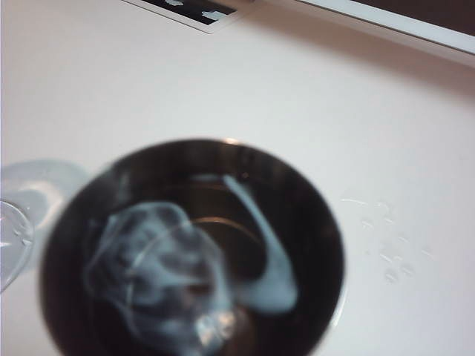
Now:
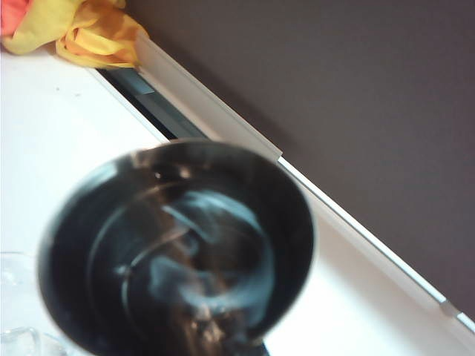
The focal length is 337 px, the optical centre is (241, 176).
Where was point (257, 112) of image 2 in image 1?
out of view
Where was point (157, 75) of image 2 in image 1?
out of view
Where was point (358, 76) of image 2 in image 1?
out of view
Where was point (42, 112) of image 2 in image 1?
out of view
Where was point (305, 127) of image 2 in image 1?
out of view
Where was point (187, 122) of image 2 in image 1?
out of view
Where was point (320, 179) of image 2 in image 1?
out of view
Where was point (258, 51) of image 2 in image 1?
out of view
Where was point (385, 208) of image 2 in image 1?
out of view
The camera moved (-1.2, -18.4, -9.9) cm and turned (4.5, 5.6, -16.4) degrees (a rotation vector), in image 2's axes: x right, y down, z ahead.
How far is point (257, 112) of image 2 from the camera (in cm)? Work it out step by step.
Same point in image 1: out of view, so can't triangulate
Depth by eye ≈ 55.7 cm
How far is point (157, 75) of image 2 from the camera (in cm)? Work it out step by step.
Same point in image 1: out of view, so can't triangulate
Depth by eye ≈ 64.0 cm
